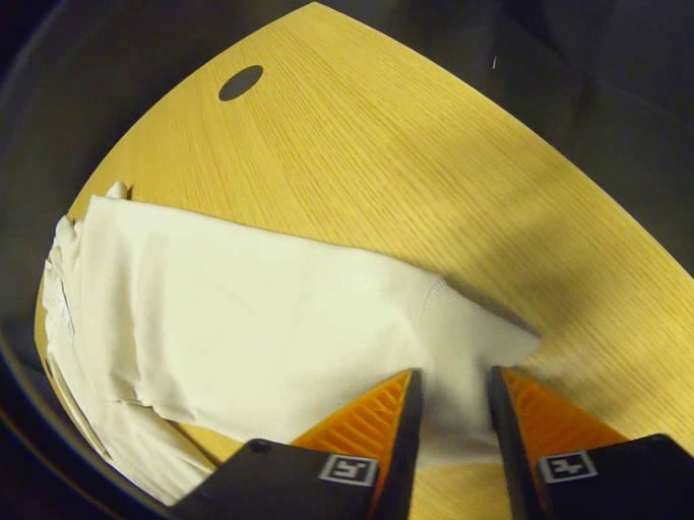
[request] farther from camera: the spot at pixel (269, 38) or the cream fabric garment @ (242, 324)?
[reply] spot at pixel (269, 38)
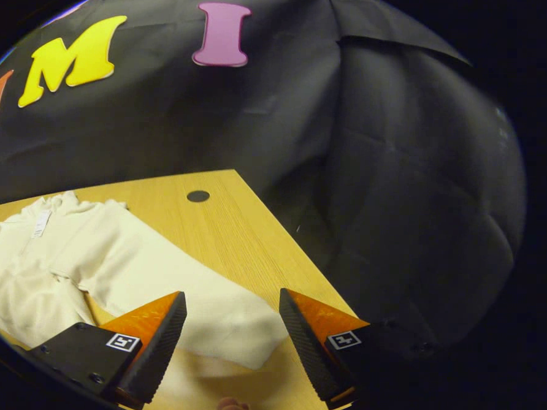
[request] farther from camera: the wooden table @ (232, 225) or the spot at pixel (226, 273)?
[reply] wooden table @ (232, 225)
